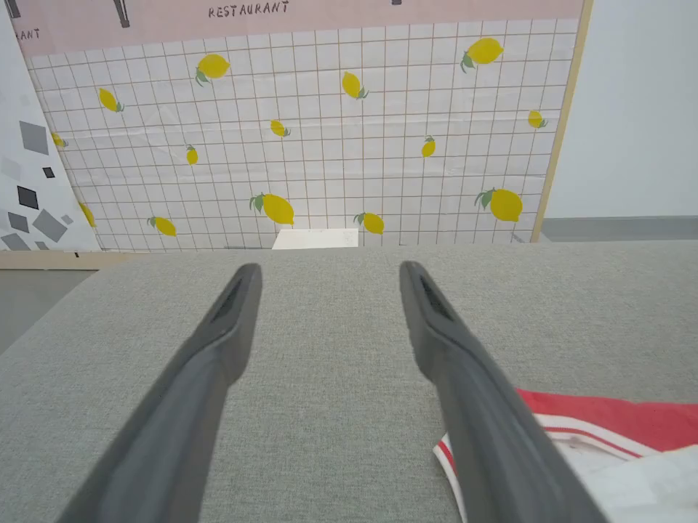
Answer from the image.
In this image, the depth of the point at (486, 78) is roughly 775 mm.
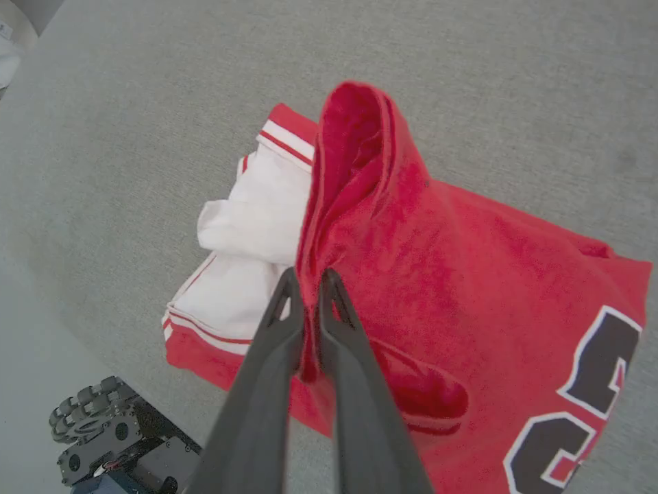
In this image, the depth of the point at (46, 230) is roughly 322 mm.
